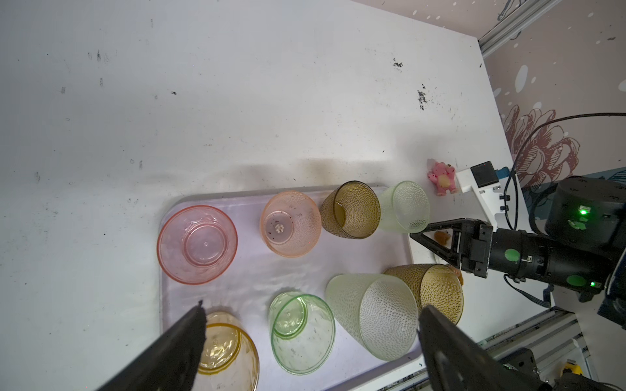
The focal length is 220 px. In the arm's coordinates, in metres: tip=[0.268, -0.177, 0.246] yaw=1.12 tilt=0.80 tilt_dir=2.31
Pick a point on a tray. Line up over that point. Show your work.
Tray: at (259, 274)
Spot straight below the gripper: (249, 274)
Gap right in the picture ≈ 0.014 m
Gap up in the picture ≈ 0.000 m
Picture right, in the arm's axes = (cos(yaw), sin(yaw)) = (cos(1.12), sin(1.12)) = (0.436, 0.900)
Picture up, in the arm's axes = (-sin(yaw), cos(yaw)) = (-0.900, 0.436)
Move = gap right × picture right + gap up × picture up = 0.014 × (0.436, 0.900) + 0.000 × (-0.900, 0.436) = (0.006, 0.013) m
New position = tip + move = (0.268, -0.177) + (0.006, 0.013) = (0.274, -0.164) m
Distance to move = √(0.006² + 0.013²) = 0.014 m
Already lined up (within 0.02 m)? 0.014 < 0.02, so yes
